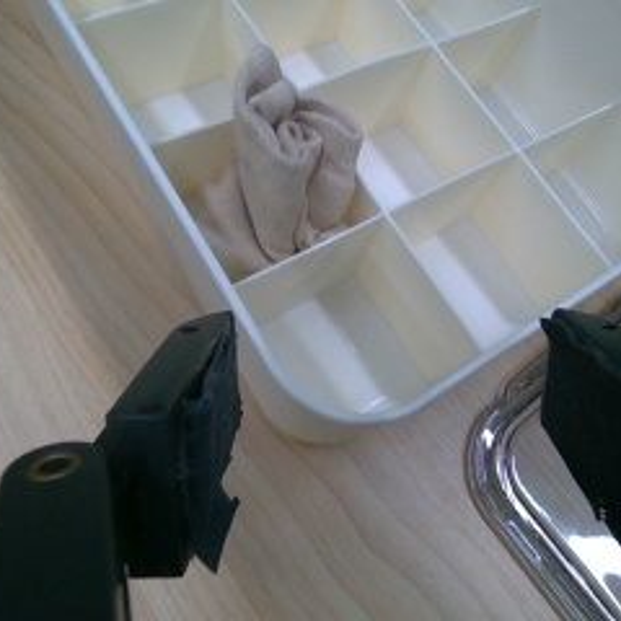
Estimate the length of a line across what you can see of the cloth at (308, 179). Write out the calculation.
True size ~ 4.4 cm
Opposite edges: (235, 158), (352, 192)
Size in the image = sqrt((352 - 235)**2 + (192 - 158)**2) = 122 px
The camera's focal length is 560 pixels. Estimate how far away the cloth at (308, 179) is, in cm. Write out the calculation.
Distance = focal length * true size / size in the image = 560 * 4.4 / 122 = 20.2 cm
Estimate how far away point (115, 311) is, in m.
0.212
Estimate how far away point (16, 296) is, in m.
0.207
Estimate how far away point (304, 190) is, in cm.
19.3
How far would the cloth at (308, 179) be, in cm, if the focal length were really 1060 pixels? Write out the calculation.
Distance = focal length * true size / size in the image = 1060 * 4.4 / 122 = 38.2 cm
